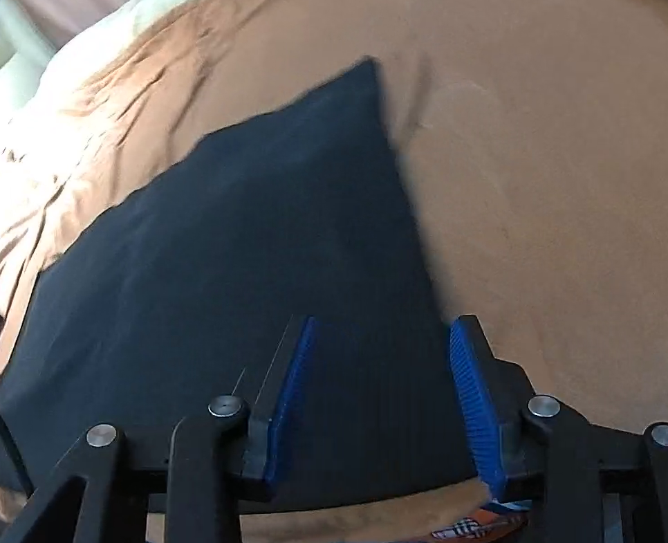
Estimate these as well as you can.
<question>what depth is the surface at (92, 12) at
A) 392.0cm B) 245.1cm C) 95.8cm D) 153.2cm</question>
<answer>D</answer>
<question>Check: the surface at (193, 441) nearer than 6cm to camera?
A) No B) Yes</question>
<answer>A</answer>
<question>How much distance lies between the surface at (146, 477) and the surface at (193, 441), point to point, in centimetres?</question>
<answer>1.4cm</answer>
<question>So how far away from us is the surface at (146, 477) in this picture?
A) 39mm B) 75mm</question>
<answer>B</answer>
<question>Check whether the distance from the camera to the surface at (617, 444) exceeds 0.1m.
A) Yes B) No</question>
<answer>B</answer>
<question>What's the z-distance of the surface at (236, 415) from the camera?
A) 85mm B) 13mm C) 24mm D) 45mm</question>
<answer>A</answer>
